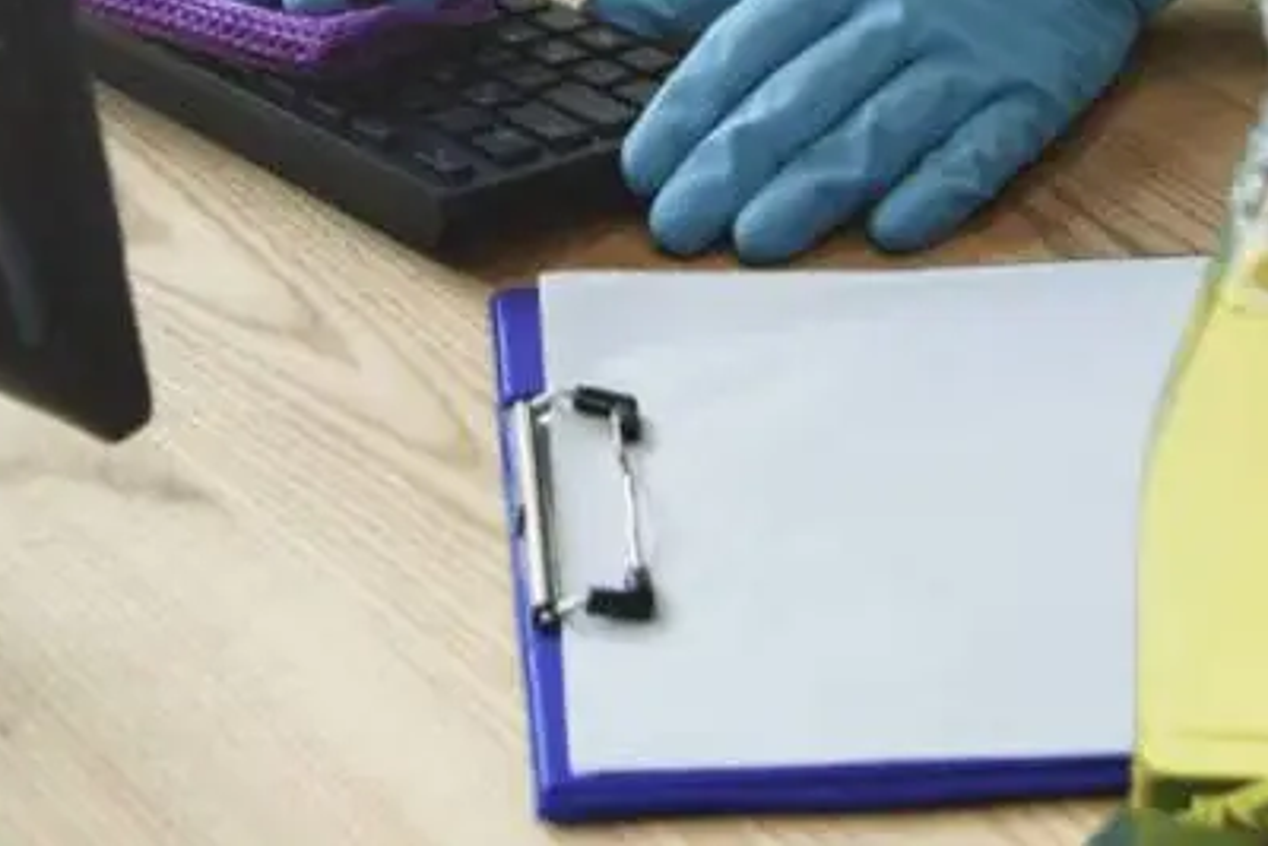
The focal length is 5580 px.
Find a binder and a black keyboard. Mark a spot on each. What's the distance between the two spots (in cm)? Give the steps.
Binder: at (1003, 530), depth ~ 129.8 cm
Black keyboard: at (423, 121), depth ~ 147.5 cm
Gap in the image plane ~ 15.9 cm
Depth gap = 147.5 - 129.8 = 17.7 cm
Total distance = sqrt(gap in the image plane**2 + depth gap**2) = sqrt(15.9**2 + 17.7**2) = 23.8 cm
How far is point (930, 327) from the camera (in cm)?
138.8
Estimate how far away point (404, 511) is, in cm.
132.5
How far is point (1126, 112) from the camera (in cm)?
151.3
